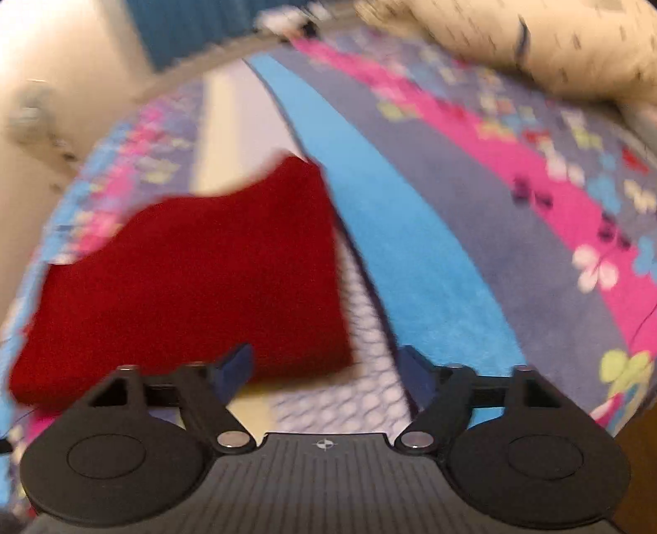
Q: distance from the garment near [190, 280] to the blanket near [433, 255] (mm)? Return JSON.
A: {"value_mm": 237}
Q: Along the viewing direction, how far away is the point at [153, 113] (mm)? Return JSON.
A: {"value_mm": 1076}
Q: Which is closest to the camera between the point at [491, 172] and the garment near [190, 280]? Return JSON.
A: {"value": "garment near [190, 280]"}
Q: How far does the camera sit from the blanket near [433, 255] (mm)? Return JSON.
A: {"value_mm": 293}
